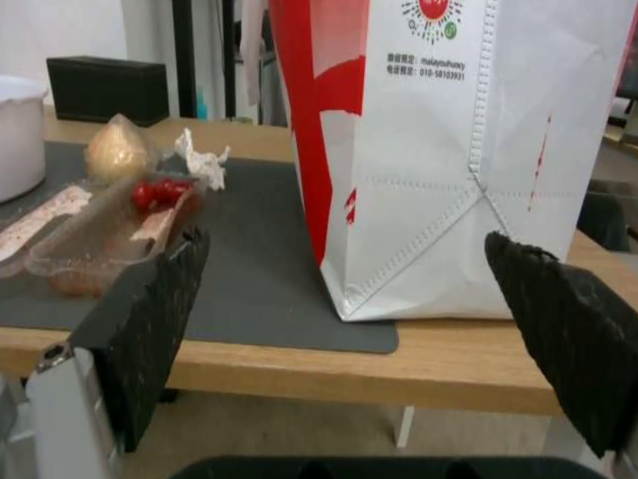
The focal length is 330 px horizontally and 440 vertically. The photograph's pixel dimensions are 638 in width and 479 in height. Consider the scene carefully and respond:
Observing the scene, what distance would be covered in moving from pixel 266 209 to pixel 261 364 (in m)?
0.22

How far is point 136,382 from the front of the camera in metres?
0.08

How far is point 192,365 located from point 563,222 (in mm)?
313

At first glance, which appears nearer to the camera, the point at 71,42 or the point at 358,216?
the point at 358,216

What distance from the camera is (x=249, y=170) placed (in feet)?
1.81

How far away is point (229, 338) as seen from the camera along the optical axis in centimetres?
26.3

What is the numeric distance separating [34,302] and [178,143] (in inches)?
11.78

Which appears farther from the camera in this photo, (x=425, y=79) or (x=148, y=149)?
(x=148, y=149)

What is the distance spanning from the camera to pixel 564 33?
233mm

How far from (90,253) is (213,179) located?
19.7cm

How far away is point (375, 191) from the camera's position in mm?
257

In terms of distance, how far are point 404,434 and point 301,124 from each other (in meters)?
1.03

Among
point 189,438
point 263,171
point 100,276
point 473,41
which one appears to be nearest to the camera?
point 473,41

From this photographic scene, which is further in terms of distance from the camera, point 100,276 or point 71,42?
point 71,42

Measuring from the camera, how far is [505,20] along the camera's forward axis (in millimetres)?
230

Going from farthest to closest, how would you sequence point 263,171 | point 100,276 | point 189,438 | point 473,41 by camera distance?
point 189,438, point 263,171, point 100,276, point 473,41

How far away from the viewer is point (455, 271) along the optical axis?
0.27 m

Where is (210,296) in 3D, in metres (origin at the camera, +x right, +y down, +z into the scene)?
(-0.098, 0.039, 0.298)

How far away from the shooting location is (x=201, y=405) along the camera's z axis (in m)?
1.15

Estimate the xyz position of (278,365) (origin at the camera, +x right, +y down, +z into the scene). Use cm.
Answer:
(-3.1, 7.1, 25.0)

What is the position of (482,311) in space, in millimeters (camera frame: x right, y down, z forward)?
(144, 48, 291)

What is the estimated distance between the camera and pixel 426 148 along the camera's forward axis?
24.7cm

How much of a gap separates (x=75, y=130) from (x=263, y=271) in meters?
0.58
